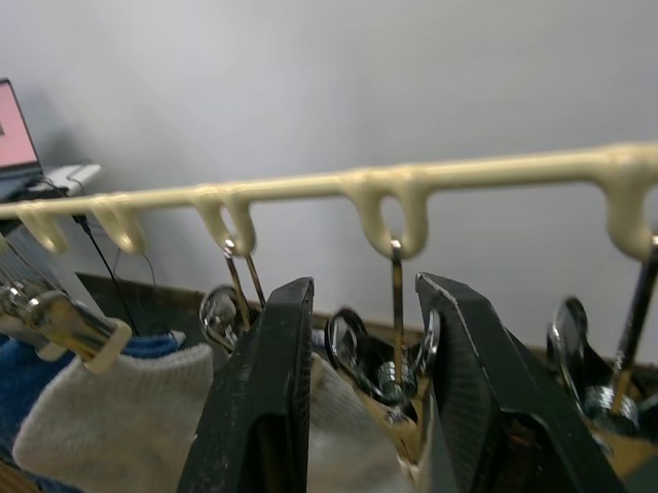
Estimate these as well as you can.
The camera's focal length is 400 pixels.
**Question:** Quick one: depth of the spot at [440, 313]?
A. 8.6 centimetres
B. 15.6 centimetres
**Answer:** A. 8.6 centimetres

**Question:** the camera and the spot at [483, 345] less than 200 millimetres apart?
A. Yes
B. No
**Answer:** A. Yes

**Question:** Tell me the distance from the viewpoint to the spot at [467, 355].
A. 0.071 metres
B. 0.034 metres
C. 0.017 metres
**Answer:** A. 0.071 metres

